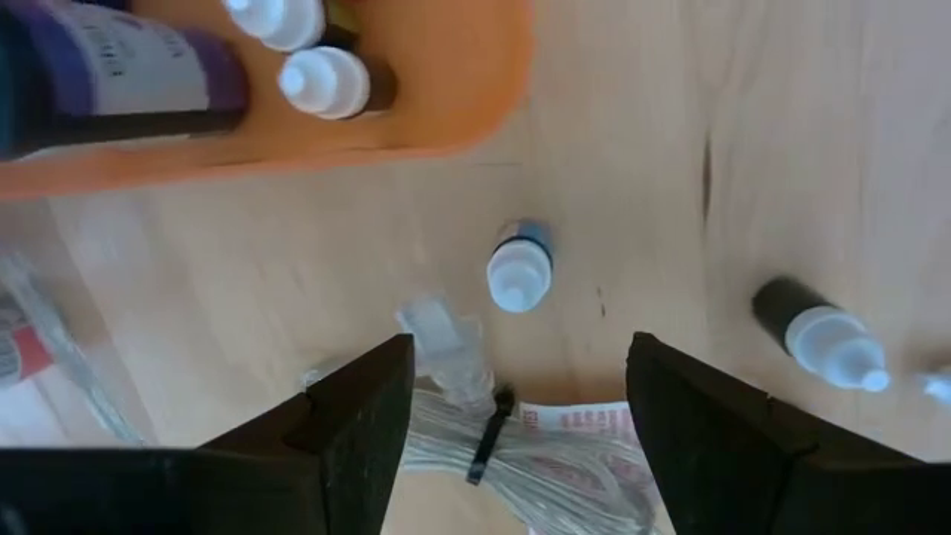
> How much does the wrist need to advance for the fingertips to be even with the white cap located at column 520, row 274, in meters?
Estimated 0.018 m.
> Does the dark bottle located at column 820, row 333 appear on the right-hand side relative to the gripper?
yep
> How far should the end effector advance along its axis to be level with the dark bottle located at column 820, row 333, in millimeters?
19 mm forward.
